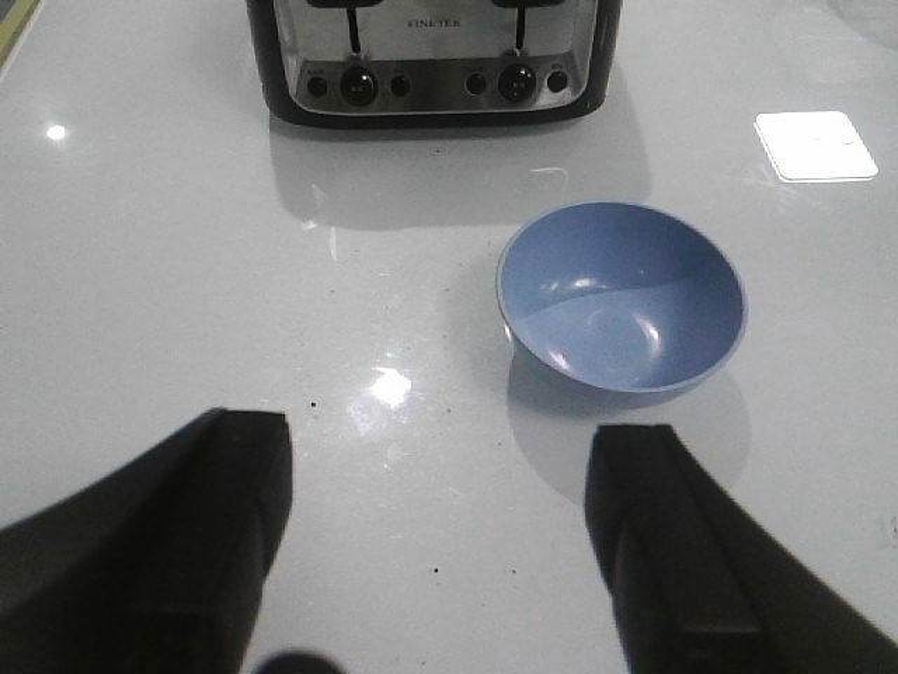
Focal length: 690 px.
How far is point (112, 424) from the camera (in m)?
0.386
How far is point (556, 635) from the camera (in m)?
0.320
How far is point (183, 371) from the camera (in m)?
0.407
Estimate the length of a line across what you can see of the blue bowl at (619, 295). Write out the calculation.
Physical span: about 13.2 cm
Opposite edges: (497, 282), (744, 313)
Span in pixels = sqrt((744 - 497)^2 + (313 - 282)^2) = 249 px
